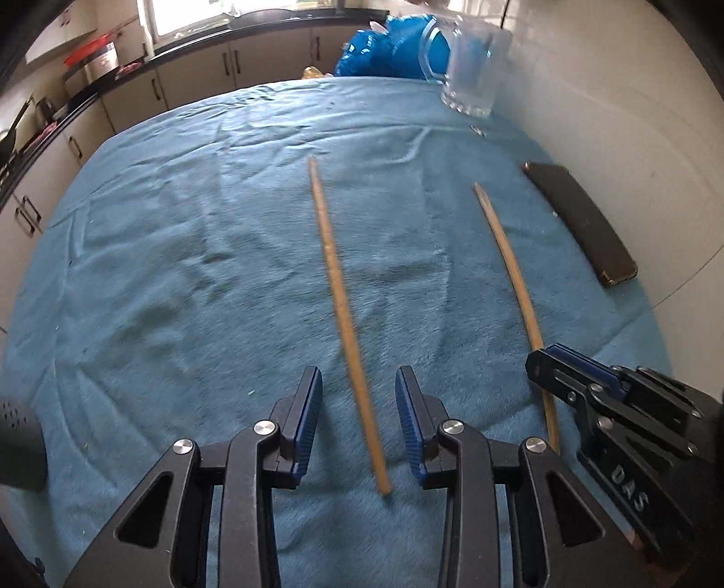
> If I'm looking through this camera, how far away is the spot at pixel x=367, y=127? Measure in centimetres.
about 25.2 cm
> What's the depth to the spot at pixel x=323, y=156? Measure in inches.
about 8.7 in
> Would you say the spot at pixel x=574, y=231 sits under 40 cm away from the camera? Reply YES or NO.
YES
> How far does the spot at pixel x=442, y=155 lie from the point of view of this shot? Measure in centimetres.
about 23.6 cm
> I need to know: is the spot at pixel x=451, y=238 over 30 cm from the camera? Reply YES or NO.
NO
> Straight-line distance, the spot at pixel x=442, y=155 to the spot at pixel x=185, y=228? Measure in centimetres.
about 23.8 cm
